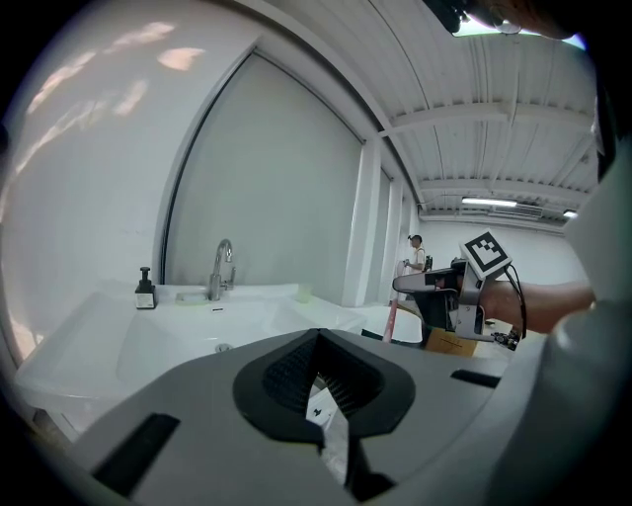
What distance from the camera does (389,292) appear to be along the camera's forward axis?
6.844 ft

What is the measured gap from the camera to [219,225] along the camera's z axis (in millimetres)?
697

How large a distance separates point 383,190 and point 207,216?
2.270 m

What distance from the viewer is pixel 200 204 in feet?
2.027

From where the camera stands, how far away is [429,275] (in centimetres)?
20.3

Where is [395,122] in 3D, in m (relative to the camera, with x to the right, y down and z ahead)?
(0.983, -1.624, 1.364)

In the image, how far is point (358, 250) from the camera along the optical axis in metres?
1.508

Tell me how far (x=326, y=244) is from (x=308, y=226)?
0.251 meters

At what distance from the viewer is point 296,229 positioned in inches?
41.35

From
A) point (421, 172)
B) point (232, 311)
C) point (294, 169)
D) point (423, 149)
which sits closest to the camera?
point (232, 311)

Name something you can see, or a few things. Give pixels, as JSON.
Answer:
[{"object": "toothbrush", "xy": [391, 320]}]

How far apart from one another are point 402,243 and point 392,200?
0.905 meters

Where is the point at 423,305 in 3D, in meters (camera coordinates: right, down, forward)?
(0.185, 0.092, 0.218)

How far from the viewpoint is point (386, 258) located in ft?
7.100

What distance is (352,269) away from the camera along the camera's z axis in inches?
59.99

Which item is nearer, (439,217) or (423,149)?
(423,149)

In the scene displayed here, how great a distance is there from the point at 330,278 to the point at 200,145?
4.392 feet
